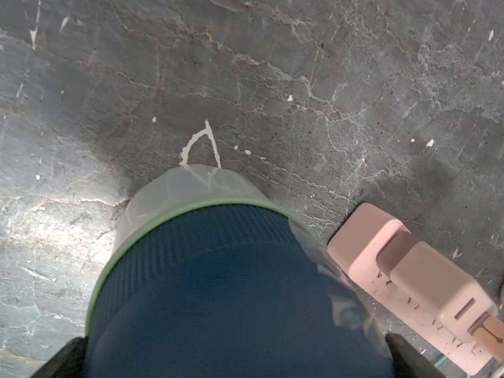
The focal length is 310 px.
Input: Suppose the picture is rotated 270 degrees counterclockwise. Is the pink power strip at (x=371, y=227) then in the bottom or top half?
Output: Bottom.
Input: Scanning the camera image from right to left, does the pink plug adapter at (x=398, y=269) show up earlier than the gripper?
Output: Yes.
